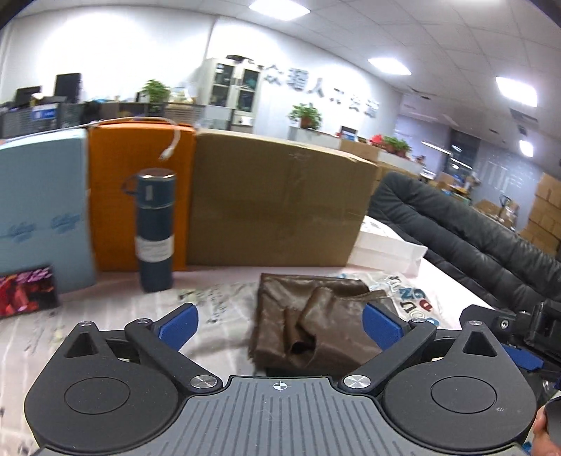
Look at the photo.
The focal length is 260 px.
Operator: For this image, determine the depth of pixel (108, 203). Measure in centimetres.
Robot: approximately 39 cm
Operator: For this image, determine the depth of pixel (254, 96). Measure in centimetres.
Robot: approximately 328 cm
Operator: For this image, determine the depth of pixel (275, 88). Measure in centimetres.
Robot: approximately 361 cm
